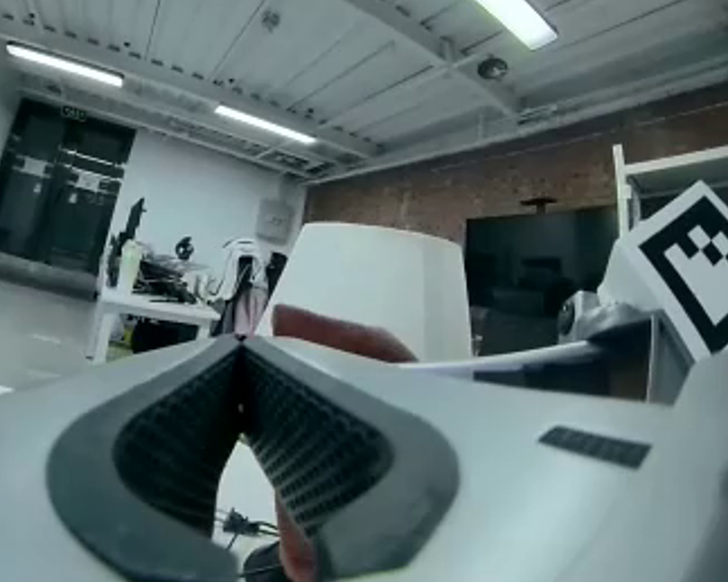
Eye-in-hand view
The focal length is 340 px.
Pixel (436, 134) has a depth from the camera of 152.9 in.
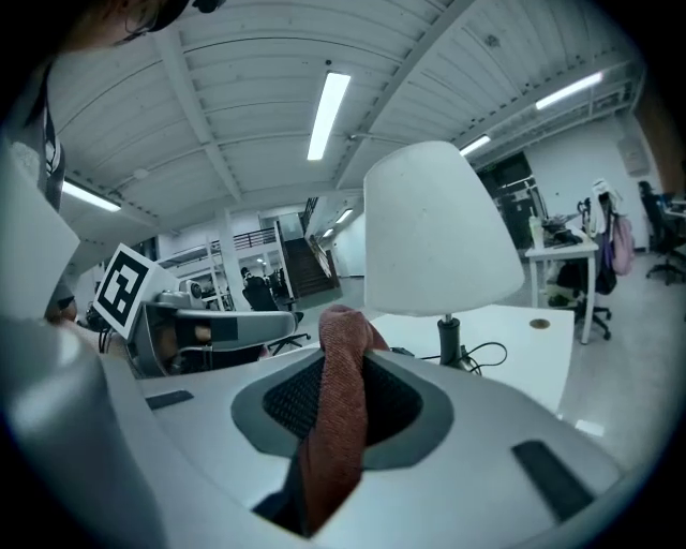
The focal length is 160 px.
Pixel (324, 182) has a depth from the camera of 129.5 in.
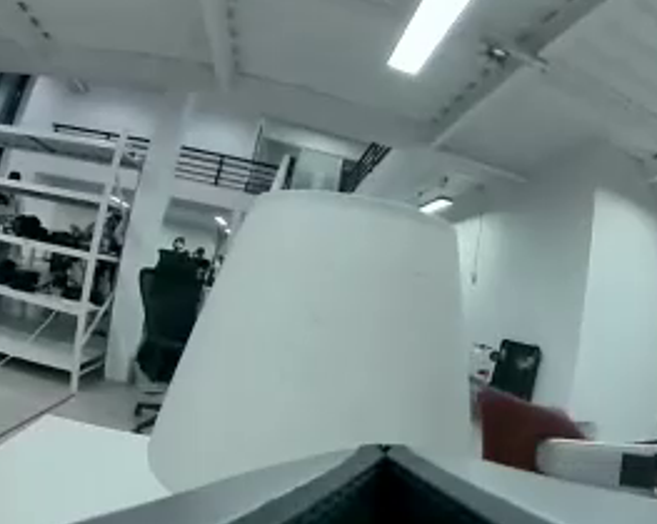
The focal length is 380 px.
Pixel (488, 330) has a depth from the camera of 152.1 in.
